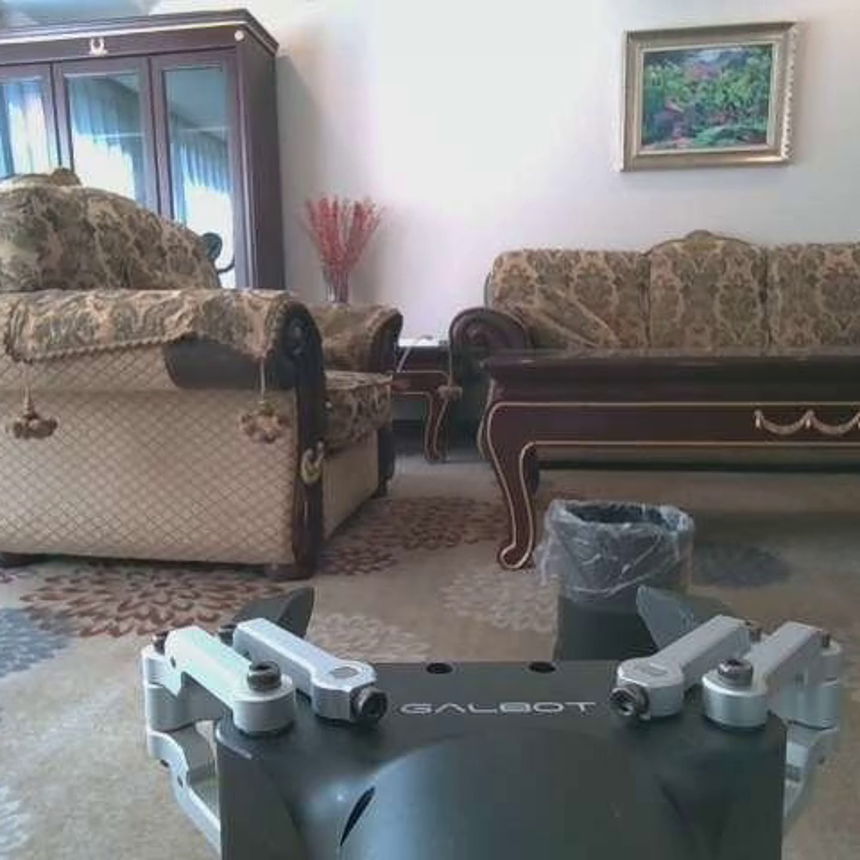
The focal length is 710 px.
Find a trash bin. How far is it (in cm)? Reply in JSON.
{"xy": [604, 547], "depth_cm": 111.1}
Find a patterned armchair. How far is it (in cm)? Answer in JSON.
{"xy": [151, 412], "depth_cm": 163.5}
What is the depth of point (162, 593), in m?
1.58
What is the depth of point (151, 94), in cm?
338.6
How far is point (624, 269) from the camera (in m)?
3.33
